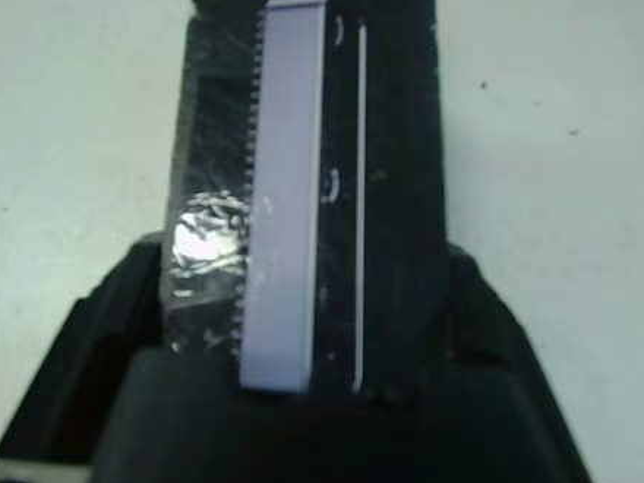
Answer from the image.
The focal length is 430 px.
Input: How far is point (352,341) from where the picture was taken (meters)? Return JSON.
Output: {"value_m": 0.080}
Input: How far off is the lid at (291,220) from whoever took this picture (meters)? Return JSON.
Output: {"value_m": 0.089}
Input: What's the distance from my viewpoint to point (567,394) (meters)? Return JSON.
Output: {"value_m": 0.127}
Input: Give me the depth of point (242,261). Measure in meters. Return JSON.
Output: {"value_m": 0.085}
